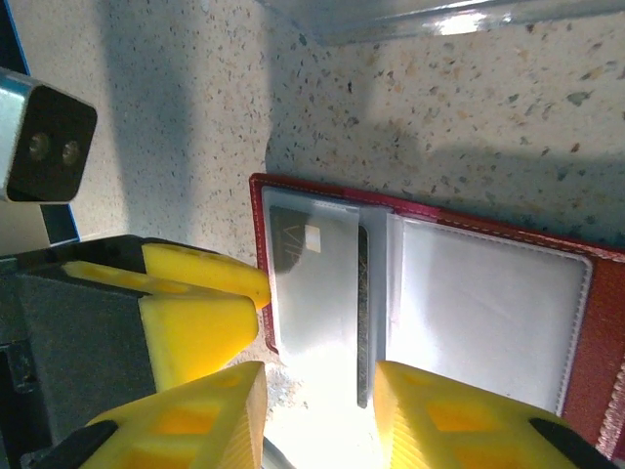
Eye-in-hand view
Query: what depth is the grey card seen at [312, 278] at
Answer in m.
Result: 0.163 m.
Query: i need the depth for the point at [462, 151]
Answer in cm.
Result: Around 11.5 cm.
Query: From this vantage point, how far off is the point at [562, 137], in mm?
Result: The point at [562, 137] sits about 95 mm away.
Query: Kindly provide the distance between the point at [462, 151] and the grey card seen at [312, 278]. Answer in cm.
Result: About 7.9 cm, straight-line.
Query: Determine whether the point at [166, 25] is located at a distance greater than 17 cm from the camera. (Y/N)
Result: Y
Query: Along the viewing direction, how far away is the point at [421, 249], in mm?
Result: Approximately 132 mm.
